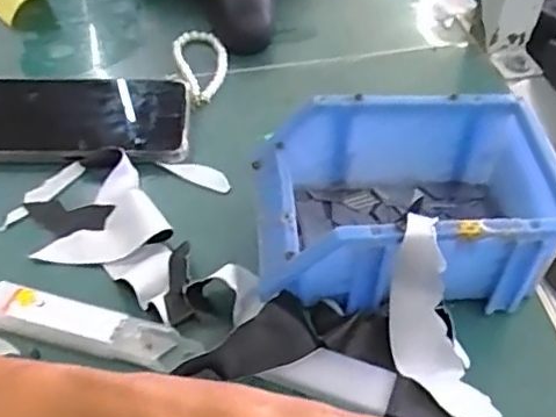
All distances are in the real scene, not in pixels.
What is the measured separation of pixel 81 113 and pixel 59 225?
10.3 cm

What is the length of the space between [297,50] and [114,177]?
0.232 m

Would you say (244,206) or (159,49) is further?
(159,49)

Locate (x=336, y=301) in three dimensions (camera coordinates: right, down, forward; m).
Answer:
(0.035, 0.055, 0.390)

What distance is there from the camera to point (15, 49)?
569 mm

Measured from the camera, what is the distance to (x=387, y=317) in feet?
1.235

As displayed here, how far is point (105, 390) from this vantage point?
22.8 cm

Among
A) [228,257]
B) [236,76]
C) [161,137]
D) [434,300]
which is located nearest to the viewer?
[434,300]

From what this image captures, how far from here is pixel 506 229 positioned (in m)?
0.345

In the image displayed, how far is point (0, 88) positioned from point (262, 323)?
296mm

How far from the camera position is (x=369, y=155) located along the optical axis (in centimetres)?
44.6

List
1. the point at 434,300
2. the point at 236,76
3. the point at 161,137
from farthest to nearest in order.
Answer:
the point at 236,76
the point at 161,137
the point at 434,300

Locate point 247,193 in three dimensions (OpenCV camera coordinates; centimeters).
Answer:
(-2.0, -1.0, 44.2)

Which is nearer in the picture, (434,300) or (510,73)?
(434,300)

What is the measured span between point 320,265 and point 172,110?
0.676 ft

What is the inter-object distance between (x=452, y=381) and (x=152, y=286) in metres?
0.179

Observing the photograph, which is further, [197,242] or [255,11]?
[255,11]

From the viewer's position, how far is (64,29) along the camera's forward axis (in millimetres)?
623

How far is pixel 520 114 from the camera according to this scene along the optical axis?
42.6 cm

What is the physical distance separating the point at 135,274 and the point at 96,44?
271mm

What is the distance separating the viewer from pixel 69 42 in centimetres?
58.8

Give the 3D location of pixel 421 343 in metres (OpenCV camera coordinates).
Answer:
(0.080, 0.075, 0.364)

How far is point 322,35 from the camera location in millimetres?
626
